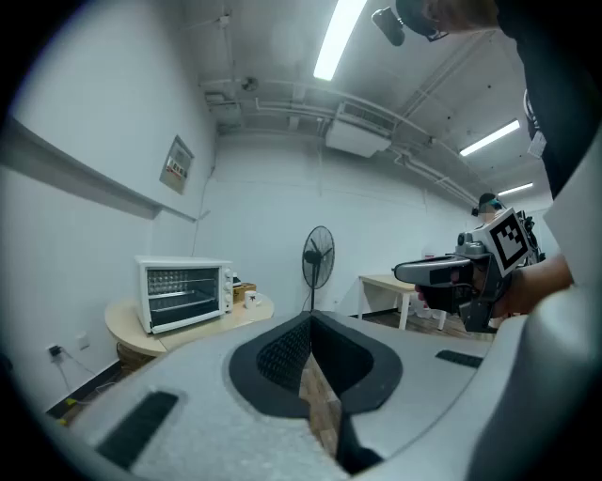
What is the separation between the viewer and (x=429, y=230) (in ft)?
8.589

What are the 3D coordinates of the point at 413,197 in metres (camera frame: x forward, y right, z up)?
(2.577, 2.338, 0.933)

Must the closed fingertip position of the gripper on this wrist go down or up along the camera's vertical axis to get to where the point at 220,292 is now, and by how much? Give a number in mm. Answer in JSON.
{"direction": "down", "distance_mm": 198}

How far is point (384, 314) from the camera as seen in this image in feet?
7.398

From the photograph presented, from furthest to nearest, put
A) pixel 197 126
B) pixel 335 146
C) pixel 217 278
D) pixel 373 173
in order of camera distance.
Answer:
pixel 373 173 > pixel 335 146 > pixel 197 126 > pixel 217 278

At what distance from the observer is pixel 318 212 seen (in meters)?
2.159

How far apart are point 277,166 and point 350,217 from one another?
1.439 m

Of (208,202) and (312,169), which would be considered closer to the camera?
(208,202)

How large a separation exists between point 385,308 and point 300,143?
3.334 m

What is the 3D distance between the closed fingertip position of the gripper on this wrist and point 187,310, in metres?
0.692

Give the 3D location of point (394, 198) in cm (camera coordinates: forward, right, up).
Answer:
(245.5, 174.4, 82.3)

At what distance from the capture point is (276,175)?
82.18 inches

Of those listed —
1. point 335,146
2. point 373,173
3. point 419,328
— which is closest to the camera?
point 419,328

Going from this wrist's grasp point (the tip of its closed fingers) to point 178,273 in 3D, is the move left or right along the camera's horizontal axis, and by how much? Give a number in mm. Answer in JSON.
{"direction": "left", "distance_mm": 671}

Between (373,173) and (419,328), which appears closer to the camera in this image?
(419,328)

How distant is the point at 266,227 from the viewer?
2.008m

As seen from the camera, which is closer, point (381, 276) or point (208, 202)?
point (208, 202)

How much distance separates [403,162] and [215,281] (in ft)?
10.546

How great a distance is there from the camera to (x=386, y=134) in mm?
1730

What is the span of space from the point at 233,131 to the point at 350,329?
2.949 m

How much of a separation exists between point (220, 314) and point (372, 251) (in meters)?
2.314

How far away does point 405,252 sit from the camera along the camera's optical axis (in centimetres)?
243.0

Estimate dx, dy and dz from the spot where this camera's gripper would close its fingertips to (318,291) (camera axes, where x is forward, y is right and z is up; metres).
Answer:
(1.972, 0.195, -0.720)

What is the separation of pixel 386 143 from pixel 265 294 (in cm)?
298.5

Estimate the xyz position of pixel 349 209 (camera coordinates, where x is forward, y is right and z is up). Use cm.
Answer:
(225.7, 73.0, 52.4)

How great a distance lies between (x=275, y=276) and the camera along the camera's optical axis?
198.5 cm

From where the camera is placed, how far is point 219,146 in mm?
1939
